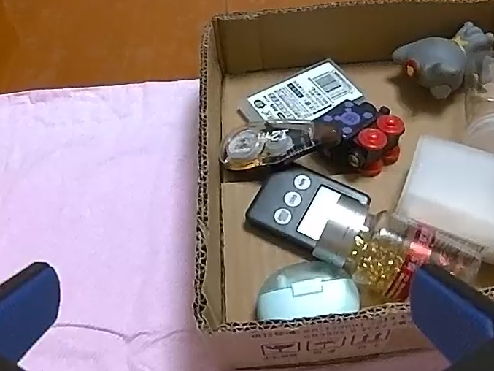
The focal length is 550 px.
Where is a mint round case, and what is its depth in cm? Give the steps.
Position in the image: (308, 292)
Endpoints: (258, 293), (356, 285)
Apparent size = sqrt((356 - 258)^2 + (293 - 285)^2) = 98 px
Real size ≈ 5.6 cm
Depth = focal length * real size / apparent size = 550 * 5.6 / 98 = 31.4 cm
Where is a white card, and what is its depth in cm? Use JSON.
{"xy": [300, 91], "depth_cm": 41.1}
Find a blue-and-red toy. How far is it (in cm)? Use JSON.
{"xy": [355, 135], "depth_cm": 35.5}
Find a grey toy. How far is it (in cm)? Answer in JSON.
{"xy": [443, 69], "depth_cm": 37.5}
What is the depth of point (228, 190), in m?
0.37
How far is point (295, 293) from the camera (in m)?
0.30
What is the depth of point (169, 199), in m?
0.39
